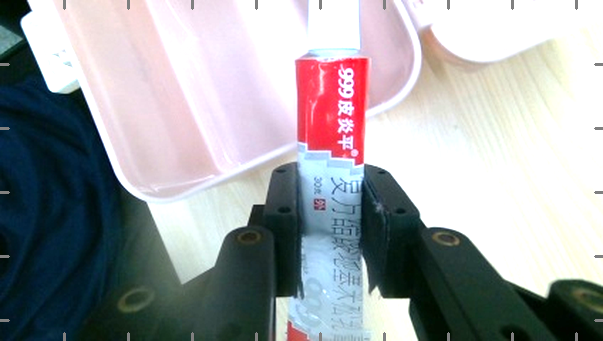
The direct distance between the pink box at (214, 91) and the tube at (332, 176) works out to 218 mm.
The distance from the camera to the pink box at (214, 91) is 276 mm.
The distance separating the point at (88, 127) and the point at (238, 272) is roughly 364 mm.
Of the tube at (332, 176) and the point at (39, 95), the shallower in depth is the tube at (332, 176).
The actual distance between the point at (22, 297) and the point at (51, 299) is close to 24 mm.
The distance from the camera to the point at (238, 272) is 60 mm.
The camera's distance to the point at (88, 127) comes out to 340 mm.
